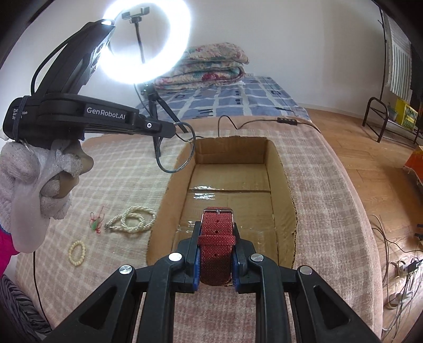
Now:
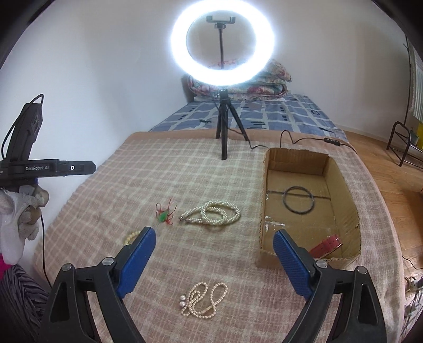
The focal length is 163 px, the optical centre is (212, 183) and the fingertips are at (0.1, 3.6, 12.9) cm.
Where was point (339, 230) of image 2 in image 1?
[276, 233]
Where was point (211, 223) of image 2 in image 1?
[128, 231]
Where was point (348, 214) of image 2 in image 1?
[286, 212]
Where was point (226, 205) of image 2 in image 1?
[145, 210]
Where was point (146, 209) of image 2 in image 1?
[84, 219]
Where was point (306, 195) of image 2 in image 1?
[236, 190]
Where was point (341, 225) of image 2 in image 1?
[279, 228]
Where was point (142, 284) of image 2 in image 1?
[81, 290]
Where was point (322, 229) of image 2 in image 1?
[252, 233]
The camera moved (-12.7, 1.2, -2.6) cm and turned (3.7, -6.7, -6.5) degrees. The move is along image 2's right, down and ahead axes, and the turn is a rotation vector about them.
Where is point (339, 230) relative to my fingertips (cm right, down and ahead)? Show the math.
Match in image 1: (276, 233)
Lens distortion: too large to triangulate
Estimated depth ≈ 23.0 cm
Right of the camera ≈ 23.9 cm
Down from the camera ≈ 8.9 cm
Offset = (right, down, depth) - fingertips = (23.9, 8.9, 23.0) - (0.1, 3.6, 12.9) = (23.8, 5.3, 10.1) cm
Would the fingertips close on that exact spot? no
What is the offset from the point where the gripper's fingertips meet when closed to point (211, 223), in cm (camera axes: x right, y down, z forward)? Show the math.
Match in image 1: (128, 231)
Lens distortion: too large to triangulate
Estimated depth ≈ 29.2 cm
Right of the camera ≈ -0.2 cm
Down from the camera ≈ 7.4 cm
Offset = (right, down, depth) - fingertips = (-0.2, 7.4, 29.2) - (0.1, 3.6, 12.9) = (-0.3, 3.8, 16.3) cm
Would the fingertips close on that exact spot? no
